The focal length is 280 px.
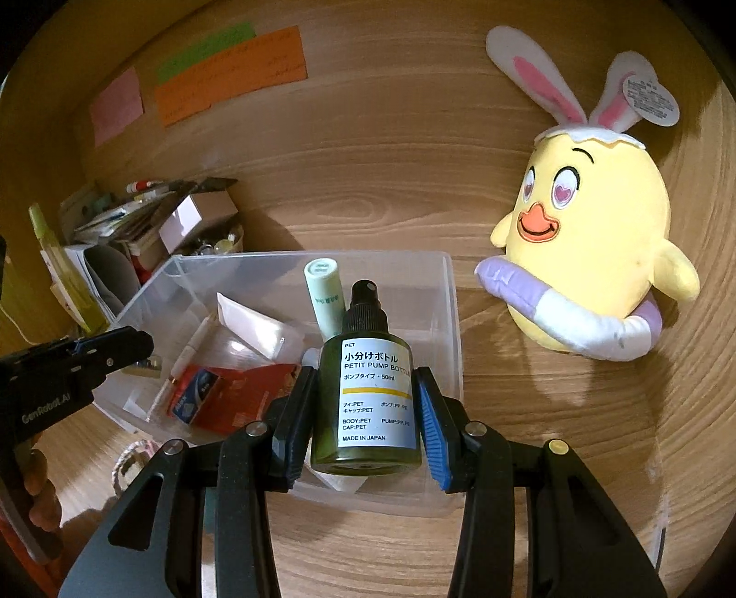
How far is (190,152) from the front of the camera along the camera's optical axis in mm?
267

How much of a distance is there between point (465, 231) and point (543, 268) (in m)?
0.14

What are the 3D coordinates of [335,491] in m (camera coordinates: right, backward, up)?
(-0.010, -0.086, -0.067)

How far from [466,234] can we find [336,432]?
26.5 centimetres

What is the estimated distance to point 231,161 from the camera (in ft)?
0.90

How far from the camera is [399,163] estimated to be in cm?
25.3

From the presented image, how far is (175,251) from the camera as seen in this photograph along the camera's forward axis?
0.893 feet

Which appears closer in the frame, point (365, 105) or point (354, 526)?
point (354, 526)

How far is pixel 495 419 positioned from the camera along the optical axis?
16.8cm

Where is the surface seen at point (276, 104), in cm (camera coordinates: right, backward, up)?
(-8.8, -22.6, 20.4)

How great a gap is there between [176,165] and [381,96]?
0.884 feet

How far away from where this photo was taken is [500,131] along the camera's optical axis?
0.682ft

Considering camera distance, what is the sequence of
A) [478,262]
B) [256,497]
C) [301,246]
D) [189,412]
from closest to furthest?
1. [256,497]
2. [189,412]
3. [478,262]
4. [301,246]

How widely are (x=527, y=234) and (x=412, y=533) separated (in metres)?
0.20

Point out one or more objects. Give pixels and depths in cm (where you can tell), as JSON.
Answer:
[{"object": "clear plastic bin", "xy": [453, 312]}, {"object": "pale green tube", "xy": [323, 295], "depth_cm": 12.6}, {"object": "dark green pump bottle", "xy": [368, 404], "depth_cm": 8.7}]

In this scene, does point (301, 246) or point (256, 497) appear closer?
point (256, 497)

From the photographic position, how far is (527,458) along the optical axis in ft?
0.21

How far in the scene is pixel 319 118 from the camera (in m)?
0.23
